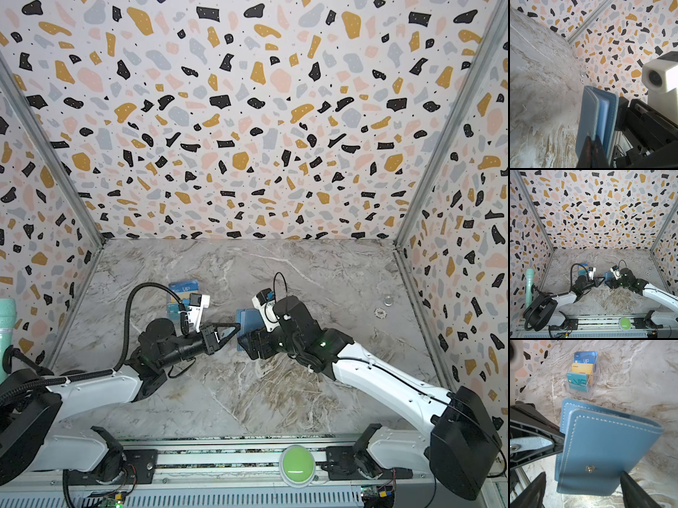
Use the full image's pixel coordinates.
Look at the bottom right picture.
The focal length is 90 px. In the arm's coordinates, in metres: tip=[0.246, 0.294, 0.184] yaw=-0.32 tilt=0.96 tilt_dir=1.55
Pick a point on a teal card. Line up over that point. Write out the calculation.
Teal card: pixel (577, 381)
Spot straight below the gripper: (584, 477)
Offset right in the picture ≈ -0.075 m
Offset up in the picture ≈ 0.271 m
Picture right, in the arm's axes = (cos(yaw), sin(yaw)) = (cos(-0.32), sin(-0.32)) = (0.949, -0.315)
Picture up, in the arm's axes = (-sin(yaw), cos(yaw)) = (0.315, 0.949)
Move = offset right · picture right + offset up · picture up = -0.075 · (0.949, -0.315) + 0.271 · (0.315, 0.949) = (0.014, 0.281) m
Goal = tip + move = (0.246, 0.294) + (0.014, 0.281) = (0.260, 0.575) m
Distance to move = √(0.014² + 0.281²) = 0.281 m
Lined up to begin with (within 0.02 m)? 0.281 ≥ 0.02, so no
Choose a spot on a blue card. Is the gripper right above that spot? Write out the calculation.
Blue card: pixel (586, 356)
Spot straight below the gripper: (584, 477)
Offset right in the picture ≈ -0.029 m (measured in the arm's xy plane; from this camera angle, the point appears right of the landing spot)
Offset up in the picture ≈ 0.326 m
Picture right, in the arm's axes = (cos(yaw), sin(yaw)) = (cos(-0.32), sin(-0.32)) = (0.949, -0.315)
Picture up, in the arm's axes = (-sin(yaw), cos(yaw)) = (0.315, 0.949)
Move = offset right · picture right + offset up · picture up = -0.029 · (0.949, -0.315) + 0.326 · (0.315, 0.949) = (0.075, 0.319) m
Goal = tip + move = (0.246, 0.294) + (0.075, 0.319) = (0.321, 0.613) m
Distance to move = √(0.075² + 0.319²) = 0.328 m
Lined up (within 0.02 m)? 0.328 ≥ 0.02, so no
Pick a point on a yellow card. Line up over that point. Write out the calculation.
Yellow card: pixel (582, 368)
Spot straight below the gripper: (584, 477)
Offset right in the picture ≈ -0.046 m
Offset up in the picture ≈ 0.294 m
Picture right, in the arm's axes = (cos(yaw), sin(yaw)) = (cos(-0.32), sin(-0.32)) = (0.949, -0.315)
Picture up, in the arm's axes = (-sin(yaw), cos(yaw)) = (0.315, 0.949)
Move = offset right · picture right + offset up · picture up = -0.046 · (0.949, -0.315) + 0.294 · (0.315, 0.949) = (0.049, 0.293) m
Goal = tip + move = (0.246, 0.294) + (0.049, 0.293) = (0.295, 0.587) m
Distance to move = √(0.049² + 0.293²) = 0.297 m
Lined up to begin with (within 0.02 m)? 0.297 ≥ 0.02, so no
